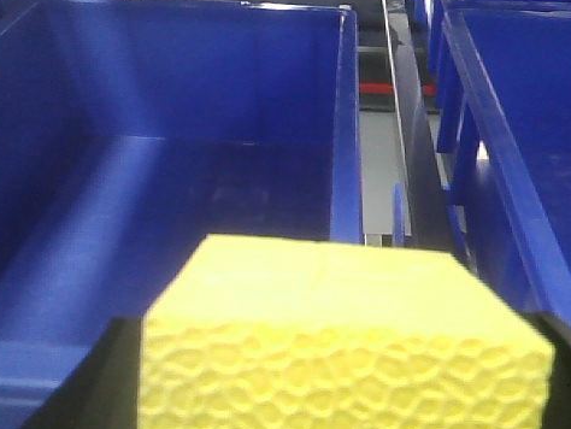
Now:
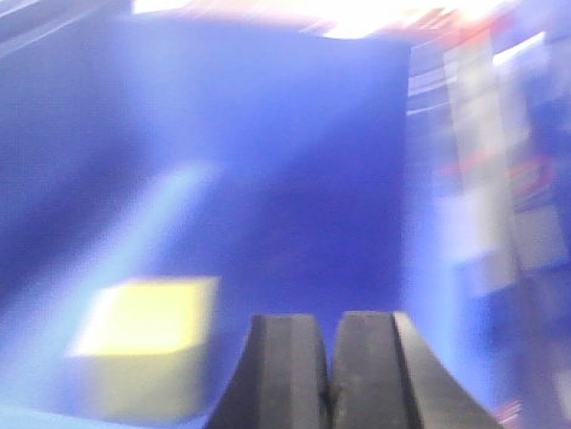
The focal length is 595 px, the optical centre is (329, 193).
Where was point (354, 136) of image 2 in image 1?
[289, 98]
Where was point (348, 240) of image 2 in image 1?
[287, 190]
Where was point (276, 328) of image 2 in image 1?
moved
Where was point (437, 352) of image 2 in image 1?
hidden
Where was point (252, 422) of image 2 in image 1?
on the gripper
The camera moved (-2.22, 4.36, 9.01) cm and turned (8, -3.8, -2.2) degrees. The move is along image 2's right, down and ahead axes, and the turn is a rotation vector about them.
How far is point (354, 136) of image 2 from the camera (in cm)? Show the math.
Match in image 1: (289, 98)
Lens distortion: small
Corrected for the turn = (289, 98) rotated by (-8, 3.8, 2.2) degrees = (331, 181)
Disparity in y = 181 - 136 = 45 px
Pixels from centre = 181 - 193 = -12 px
Depth = (focal length · move down - pixels from centre · move ahead) / disparity = (595 · 4.36 - (-12) · 9.01) / 45 = (2594.2 - (-108.12)) / 45 = 2702.32 / 45 = 60.1 cm
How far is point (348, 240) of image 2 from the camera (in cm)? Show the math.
Match in image 1: (287, 190)
Lens distortion: small
Corrected for the turn = (287, 190) rotated by (-8, 3.8, 2.2) degrees = (325, 273)
Disparity in y = 273 - 240 = 33 px
Pixels from centre = 273 - 193 = 80 px
Depth = (focal length · move down - pixels from centre · move ahead) / disparity = (595 · 4.36 - 80 · 9.01) / 33 = (2594.2 - 720.8) / 33 = 1873.4 / 33 = 56.8 cm
